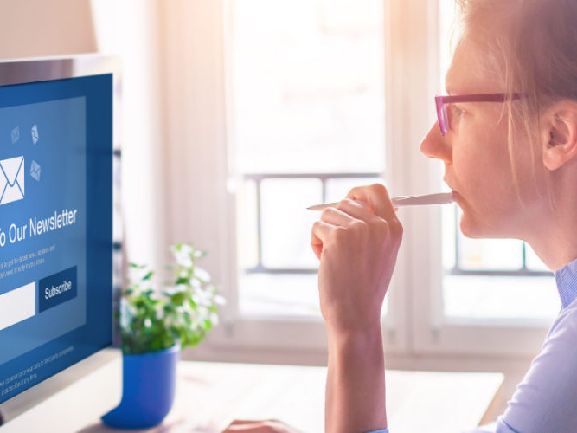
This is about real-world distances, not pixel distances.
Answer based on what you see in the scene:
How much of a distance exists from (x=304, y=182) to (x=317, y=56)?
1.31 feet

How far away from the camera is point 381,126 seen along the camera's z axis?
113 inches

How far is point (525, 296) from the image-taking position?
9.59 feet

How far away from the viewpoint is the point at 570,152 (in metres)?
1.02

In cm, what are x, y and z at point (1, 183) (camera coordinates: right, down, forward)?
(-38, -4, 121)

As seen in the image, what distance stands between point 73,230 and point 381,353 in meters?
0.56

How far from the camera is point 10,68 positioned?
121 cm

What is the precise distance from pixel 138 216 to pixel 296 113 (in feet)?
1.99

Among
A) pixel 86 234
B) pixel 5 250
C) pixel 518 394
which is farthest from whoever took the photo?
pixel 86 234

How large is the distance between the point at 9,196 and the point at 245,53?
1.76 metres

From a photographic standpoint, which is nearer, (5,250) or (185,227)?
(5,250)

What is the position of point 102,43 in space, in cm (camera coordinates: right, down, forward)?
(-46, -43, 232)

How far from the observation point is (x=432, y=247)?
2847mm

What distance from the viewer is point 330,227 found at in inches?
44.8

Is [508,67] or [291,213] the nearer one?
[508,67]

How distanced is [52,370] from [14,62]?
468 mm

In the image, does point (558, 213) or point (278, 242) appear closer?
point (558, 213)

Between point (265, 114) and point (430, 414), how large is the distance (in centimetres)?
139

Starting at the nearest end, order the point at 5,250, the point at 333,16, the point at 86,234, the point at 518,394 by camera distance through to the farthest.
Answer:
the point at 518,394, the point at 5,250, the point at 86,234, the point at 333,16

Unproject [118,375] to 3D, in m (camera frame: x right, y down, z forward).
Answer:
(-0.30, 0.28, 1.62)

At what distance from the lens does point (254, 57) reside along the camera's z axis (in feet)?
9.55

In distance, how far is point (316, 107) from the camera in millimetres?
2909

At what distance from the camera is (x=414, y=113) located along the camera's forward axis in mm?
2787
